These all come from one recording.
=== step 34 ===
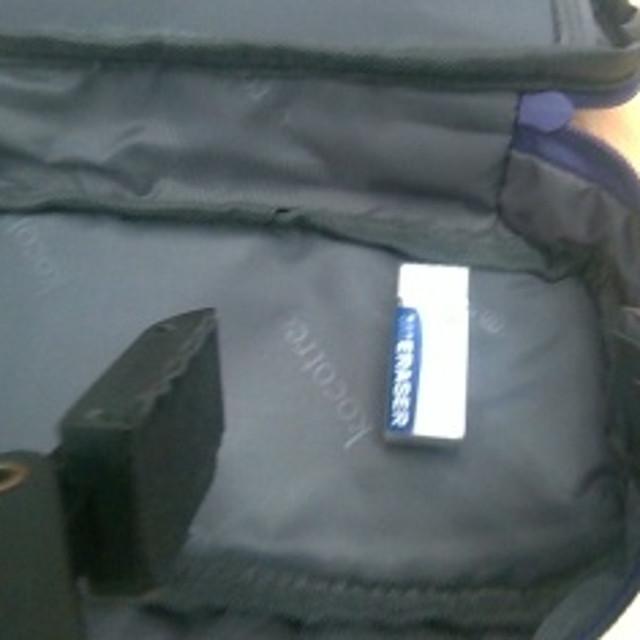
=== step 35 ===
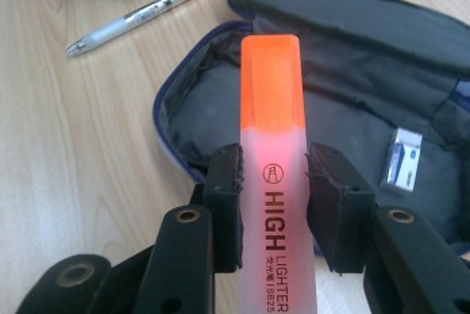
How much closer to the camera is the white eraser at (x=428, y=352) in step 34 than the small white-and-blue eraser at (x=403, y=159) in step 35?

2.2 inches

